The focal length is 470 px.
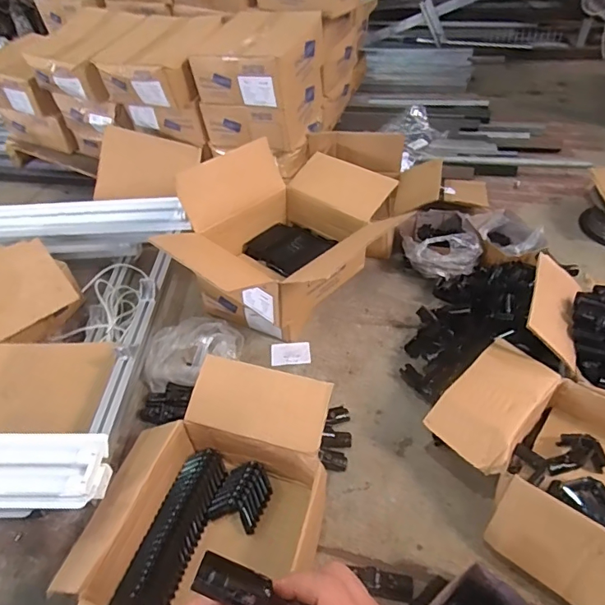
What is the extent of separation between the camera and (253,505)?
2.858 ft

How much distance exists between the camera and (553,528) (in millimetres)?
752

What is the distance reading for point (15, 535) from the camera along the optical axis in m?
0.873

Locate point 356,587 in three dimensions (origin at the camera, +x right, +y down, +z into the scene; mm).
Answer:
(38, 199, 329)

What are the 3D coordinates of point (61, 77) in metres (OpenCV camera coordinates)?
(-0.743, -0.692, 1.422)

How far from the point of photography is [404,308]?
1249mm

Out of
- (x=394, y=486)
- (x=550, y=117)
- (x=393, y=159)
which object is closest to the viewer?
(x=394, y=486)

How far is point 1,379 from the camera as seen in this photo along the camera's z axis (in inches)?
40.59

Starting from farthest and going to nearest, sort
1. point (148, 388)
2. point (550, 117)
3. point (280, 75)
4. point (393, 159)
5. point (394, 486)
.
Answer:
point (550, 117) > point (393, 159) > point (280, 75) > point (148, 388) > point (394, 486)

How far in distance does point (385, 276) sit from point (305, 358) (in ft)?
1.223

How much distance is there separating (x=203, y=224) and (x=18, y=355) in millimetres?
516

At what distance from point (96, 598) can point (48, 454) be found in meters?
0.234

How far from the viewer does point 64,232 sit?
131.9cm

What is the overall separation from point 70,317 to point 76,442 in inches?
23.29

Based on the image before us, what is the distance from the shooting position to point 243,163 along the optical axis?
3.815 ft

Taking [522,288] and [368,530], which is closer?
[368,530]

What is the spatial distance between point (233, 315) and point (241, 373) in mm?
352

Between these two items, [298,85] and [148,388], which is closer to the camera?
[148,388]

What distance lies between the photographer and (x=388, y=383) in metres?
1.076

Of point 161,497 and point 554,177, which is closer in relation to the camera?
point 161,497

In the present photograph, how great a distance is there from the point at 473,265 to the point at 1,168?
1.837 m

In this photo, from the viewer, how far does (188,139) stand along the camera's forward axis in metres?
1.477

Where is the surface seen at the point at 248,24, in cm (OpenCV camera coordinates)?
(-16.3, -84.4, 140.7)
